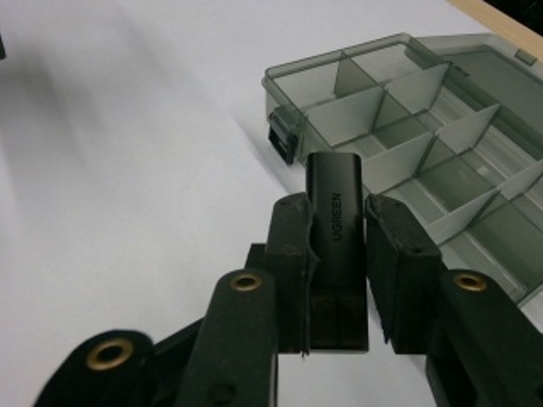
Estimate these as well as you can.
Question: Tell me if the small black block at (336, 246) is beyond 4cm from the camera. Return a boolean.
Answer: True

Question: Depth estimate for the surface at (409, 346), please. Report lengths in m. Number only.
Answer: 0.075

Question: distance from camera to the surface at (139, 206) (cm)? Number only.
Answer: 22.6

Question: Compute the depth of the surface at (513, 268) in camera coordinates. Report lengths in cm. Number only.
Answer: 19.7

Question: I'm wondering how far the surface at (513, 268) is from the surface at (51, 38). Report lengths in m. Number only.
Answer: 0.386

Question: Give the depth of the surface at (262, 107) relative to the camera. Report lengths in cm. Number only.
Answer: 28.3

